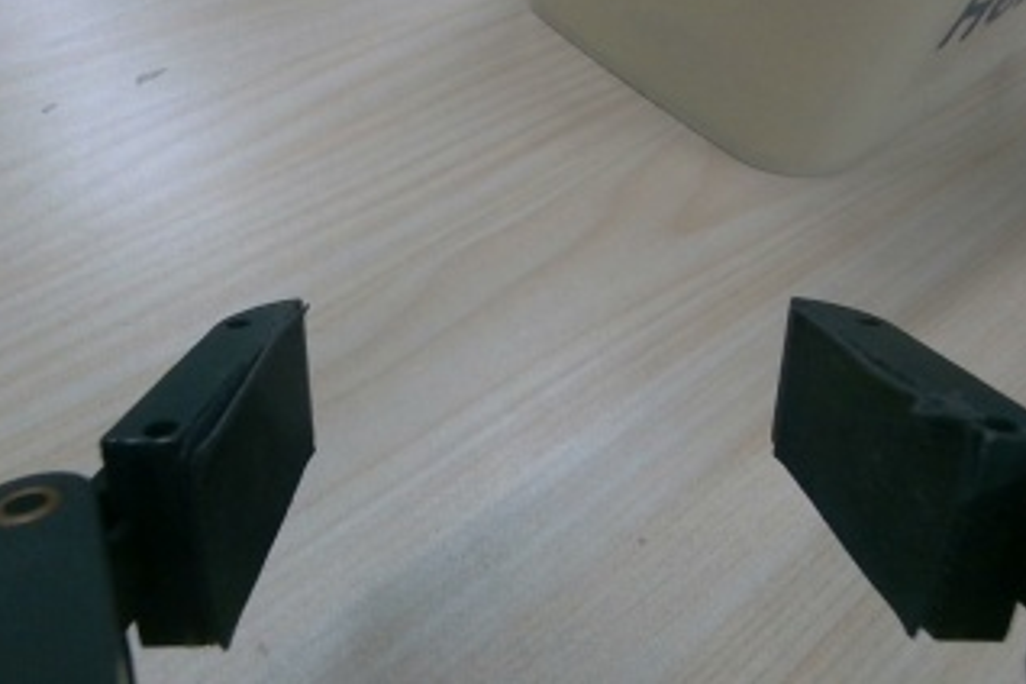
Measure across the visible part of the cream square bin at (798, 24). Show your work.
Physical span: about 15.1 cm
Opposite edges: (572, 41), (1014, 41)
Apparent span = 1014 - 572 = 442 px
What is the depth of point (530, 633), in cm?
13.3
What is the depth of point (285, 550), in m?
0.14
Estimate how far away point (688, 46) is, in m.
0.21
